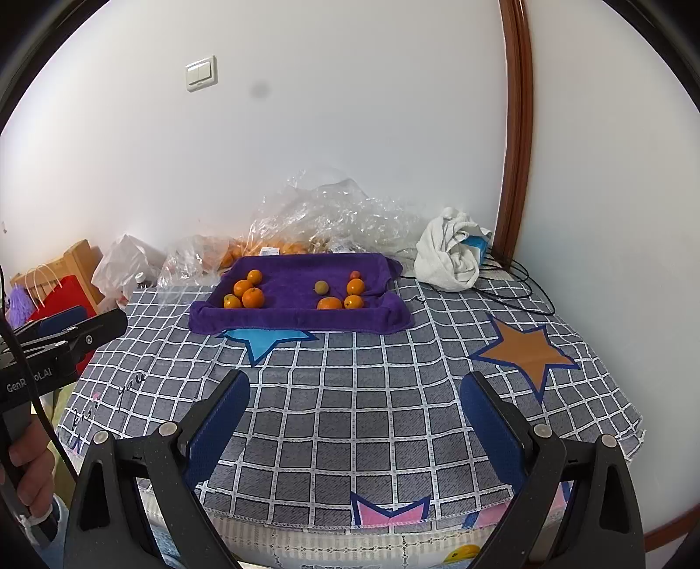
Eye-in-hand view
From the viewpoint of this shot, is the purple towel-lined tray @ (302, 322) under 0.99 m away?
yes

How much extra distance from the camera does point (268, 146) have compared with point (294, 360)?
About 0.193 m.

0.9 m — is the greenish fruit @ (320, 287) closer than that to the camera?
yes

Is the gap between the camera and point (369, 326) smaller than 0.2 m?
no

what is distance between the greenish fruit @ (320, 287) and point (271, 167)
Best guess: 0.355 m.

